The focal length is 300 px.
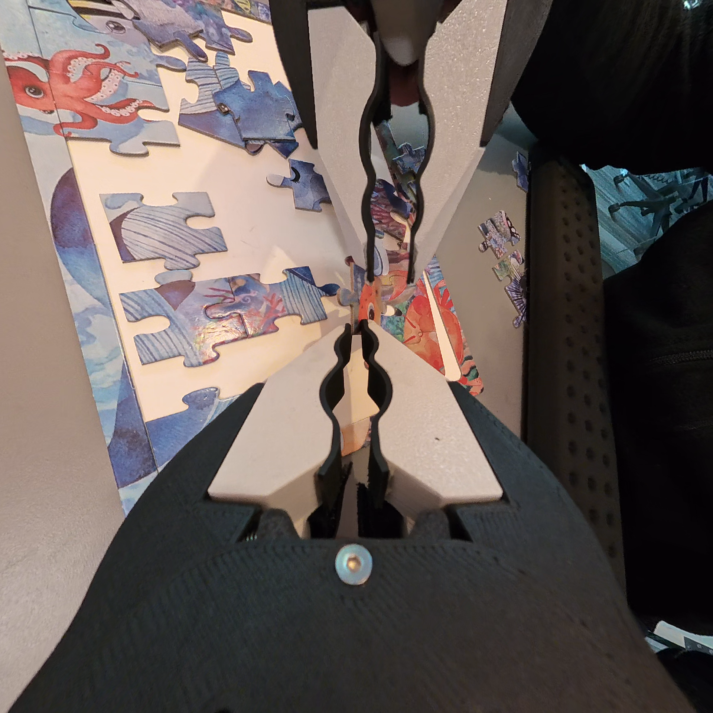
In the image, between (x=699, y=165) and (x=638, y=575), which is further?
(x=699, y=165)

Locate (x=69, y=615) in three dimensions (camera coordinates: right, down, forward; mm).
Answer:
(-104, 93, 108)

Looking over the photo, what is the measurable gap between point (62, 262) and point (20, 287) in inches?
0.68

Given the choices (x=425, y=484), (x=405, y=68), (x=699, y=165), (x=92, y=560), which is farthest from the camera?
(x=699, y=165)

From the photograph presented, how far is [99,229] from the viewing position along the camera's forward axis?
0.449 ft

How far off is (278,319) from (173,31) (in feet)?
0.589

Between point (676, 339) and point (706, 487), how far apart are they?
105 millimetres

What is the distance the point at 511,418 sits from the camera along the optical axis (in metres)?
0.232

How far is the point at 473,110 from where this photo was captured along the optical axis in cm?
11.2

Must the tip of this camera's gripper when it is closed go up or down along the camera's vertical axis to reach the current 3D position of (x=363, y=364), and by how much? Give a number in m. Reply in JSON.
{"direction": "down", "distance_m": 0.021}

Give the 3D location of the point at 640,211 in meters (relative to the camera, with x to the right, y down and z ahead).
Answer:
(2.340, -1.194, 2.469)

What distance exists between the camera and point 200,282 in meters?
0.151

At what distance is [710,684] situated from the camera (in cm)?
18.1

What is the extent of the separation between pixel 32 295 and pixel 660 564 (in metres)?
0.448

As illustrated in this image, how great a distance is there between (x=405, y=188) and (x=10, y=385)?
25.0 cm

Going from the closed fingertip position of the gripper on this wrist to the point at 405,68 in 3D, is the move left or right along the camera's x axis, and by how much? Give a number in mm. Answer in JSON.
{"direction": "right", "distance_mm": 23}

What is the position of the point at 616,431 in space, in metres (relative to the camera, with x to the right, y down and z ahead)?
(0.222, 0.064, 0.255)

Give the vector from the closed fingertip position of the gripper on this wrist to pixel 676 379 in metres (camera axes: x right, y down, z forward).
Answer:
(0.231, 0.032, 0.065)

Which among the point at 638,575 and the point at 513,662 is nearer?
the point at 513,662

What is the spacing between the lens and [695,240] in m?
0.241

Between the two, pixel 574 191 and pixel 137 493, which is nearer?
pixel 137 493

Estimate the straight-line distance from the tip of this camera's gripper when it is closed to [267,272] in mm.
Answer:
62

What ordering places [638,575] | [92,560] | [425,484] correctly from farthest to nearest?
[638,575] → [92,560] → [425,484]

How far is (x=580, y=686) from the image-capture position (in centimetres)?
3.8

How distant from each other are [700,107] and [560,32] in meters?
0.148

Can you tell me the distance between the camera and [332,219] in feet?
0.638

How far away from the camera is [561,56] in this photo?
237 mm
